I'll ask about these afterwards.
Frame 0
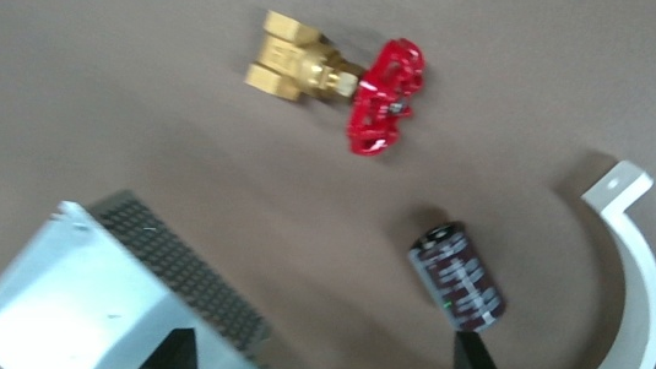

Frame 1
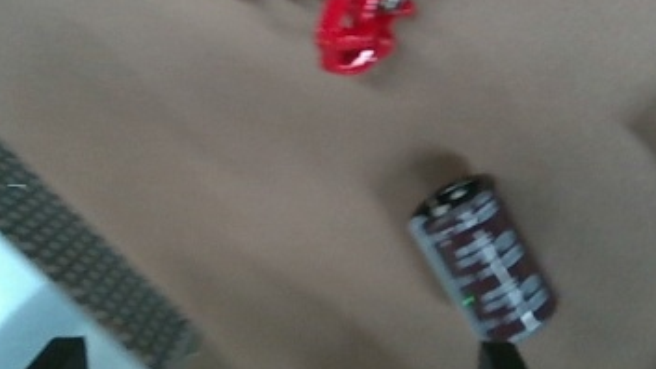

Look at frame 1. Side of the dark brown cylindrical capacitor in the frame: right.
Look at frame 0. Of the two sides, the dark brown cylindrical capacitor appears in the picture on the right.
